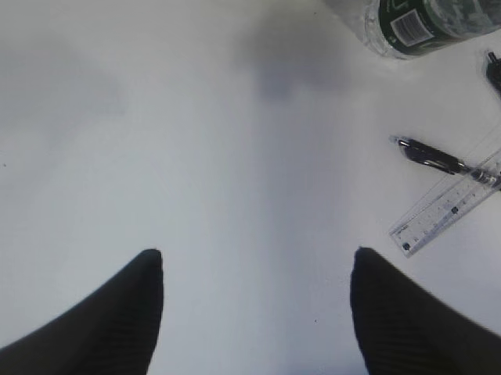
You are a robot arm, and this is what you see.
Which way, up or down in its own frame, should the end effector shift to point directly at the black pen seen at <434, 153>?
down

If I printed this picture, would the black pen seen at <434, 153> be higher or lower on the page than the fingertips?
Higher

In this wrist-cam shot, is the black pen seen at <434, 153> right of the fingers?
Yes

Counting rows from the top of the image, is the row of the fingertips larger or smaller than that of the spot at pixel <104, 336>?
Smaller

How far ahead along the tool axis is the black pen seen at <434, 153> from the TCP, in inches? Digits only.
8.0

